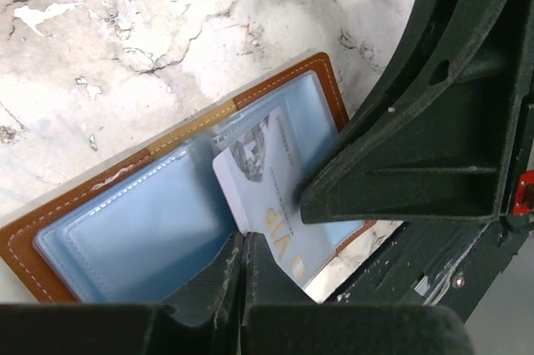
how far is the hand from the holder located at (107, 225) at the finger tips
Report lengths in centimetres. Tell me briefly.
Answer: It's 5.3 centimetres.
